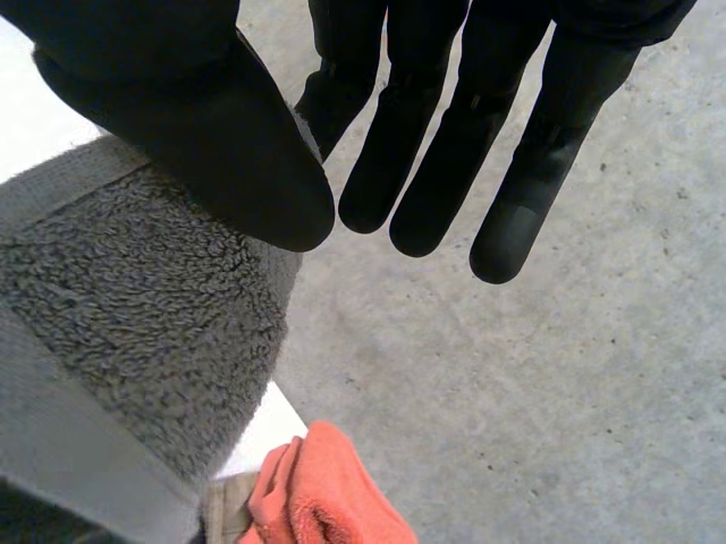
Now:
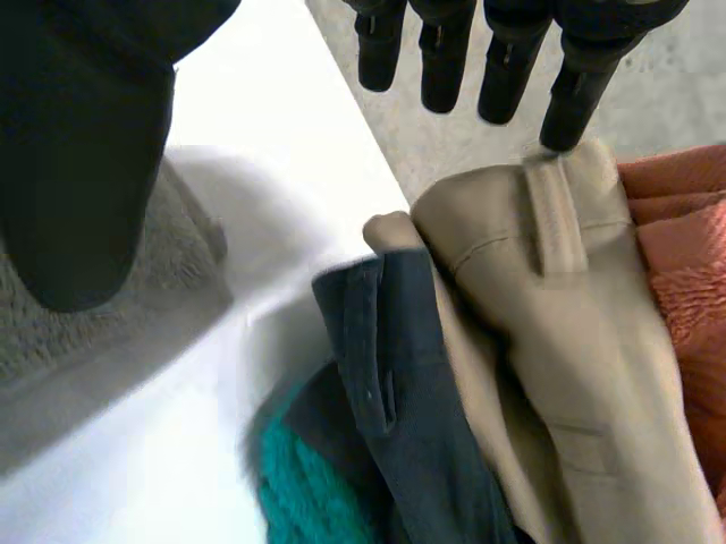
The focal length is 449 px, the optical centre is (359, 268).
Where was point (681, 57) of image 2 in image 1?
[436, 292]
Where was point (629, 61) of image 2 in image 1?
[407, 297]
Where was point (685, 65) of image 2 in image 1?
[440, 296]
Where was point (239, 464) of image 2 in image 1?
out of view
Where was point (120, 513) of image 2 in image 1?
out of view
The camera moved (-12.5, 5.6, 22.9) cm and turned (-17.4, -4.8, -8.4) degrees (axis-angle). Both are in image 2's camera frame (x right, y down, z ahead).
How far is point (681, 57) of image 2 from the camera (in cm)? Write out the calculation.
In image 1: (436, 292)
Lens distortion: small
Without the rotation = (436, 292) rotated by (17.4, 4.8, 8.4) degrees = (484, 167)
Shift in x = 484 - 681 = -197 px
Pixels from centre = 484 - 359 = 125 px
Depth = (focal length * move right - pixels from centre * move ahead) / shift = (449 * (-12.5) - 125 * 22.9) / (-197) = (-5612.5 - 2862.5) / (-197) = -8475 / (-197) = 43.0 cm
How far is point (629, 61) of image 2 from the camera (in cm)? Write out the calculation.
In image 1: (407, 297)
Lens distortion: small
Without the rotation = (407, 297) rotated by (17.4, 4.8, 8.4) degrees = (453, 168)
Shift in x = 453 - 629 = -176 px
Pixels from centre = 453 - 359 = 94 px
Depth = (focal length * move right - pixels from centre * move ahead) / shift = (449 * (-12.5) - 94 * 22.9) / (-176) = (-5612.5 - 2152.6) / (-176) = -7765.1 / (-176) = 44.1 cm
